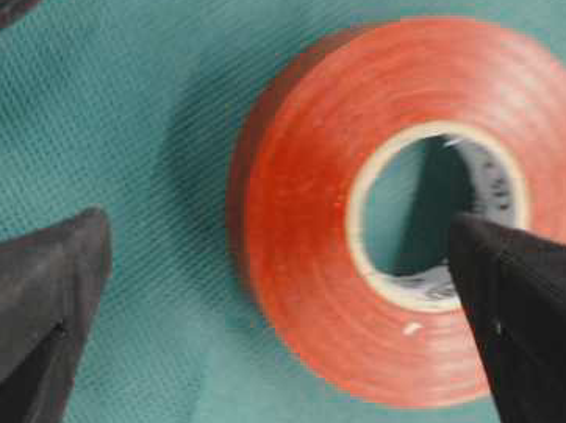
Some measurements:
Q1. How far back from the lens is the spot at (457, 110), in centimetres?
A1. Its depth is about 18.4 centimetres.

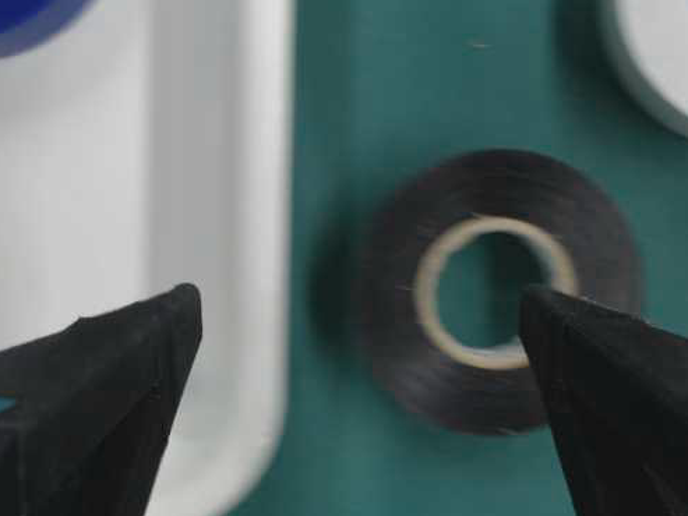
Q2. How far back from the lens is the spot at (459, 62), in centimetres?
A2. Its depth is about 23.2 centimetres.

